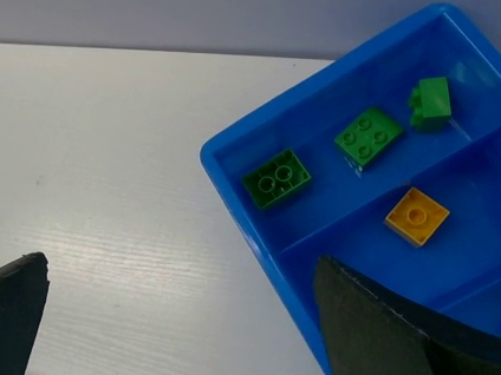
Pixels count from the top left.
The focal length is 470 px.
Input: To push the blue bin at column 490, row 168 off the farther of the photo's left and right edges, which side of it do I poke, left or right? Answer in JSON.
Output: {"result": "right"}
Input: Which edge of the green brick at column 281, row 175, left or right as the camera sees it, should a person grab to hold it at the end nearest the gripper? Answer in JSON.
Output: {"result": "left"}
